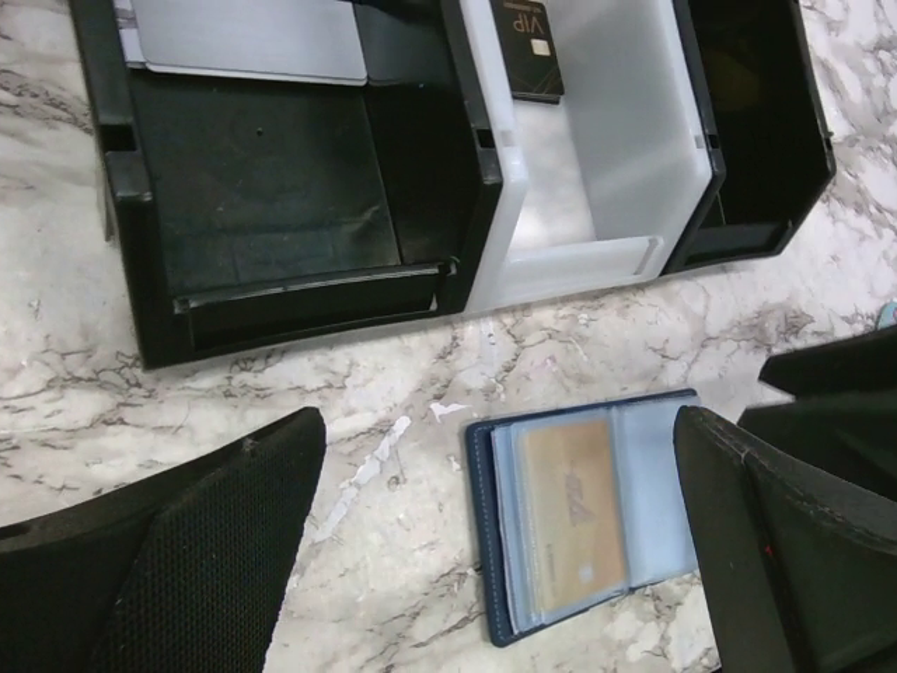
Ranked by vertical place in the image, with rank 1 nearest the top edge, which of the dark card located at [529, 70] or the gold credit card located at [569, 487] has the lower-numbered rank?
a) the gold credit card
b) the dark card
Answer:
b)
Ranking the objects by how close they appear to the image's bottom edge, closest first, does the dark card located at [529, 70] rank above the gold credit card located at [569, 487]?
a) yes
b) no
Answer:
b)
